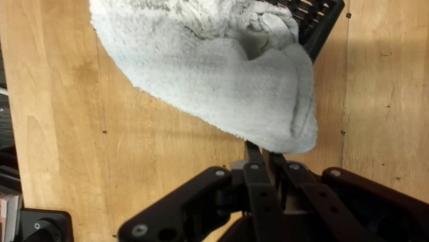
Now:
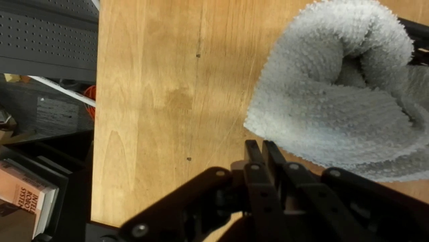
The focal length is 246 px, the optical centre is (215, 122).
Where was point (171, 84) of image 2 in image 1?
[76, 61]
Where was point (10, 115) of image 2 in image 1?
out of view
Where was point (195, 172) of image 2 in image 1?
[112, 144]
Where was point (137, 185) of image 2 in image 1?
[62, 166]
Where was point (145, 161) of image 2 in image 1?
[65, 140]
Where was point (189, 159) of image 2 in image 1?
[105, 132]
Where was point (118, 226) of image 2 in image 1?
[51, 208]
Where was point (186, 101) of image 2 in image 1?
[92, 75]
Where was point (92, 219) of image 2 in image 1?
[25, 206]
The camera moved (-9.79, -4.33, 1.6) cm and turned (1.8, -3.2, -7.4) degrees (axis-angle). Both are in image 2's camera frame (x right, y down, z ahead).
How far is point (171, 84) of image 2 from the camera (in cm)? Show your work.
Match in image 1: (76, 61)
Lens distortion: small
With the camera's turn undone = (76, 61) rotated by (-1.8, 3.2, 7.4) degrees = (103, 55)
Parallax in x = 103 - 171 = -68 px
Pixels from centre = 103 - 215 = -112 px
Depth = (focal length * move right - pixels from centre * move ahead) / parallax = (246 * (-9.79) - (-112) * 1.6) / (-68) = (-2408.34 - (-179.2)) / (-68) = -2229.14 / (-68) = 32.8 cm
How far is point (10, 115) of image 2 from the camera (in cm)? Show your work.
Match in image 1: out of view, so can't triangulate
Depth ≈ 152.5 cm
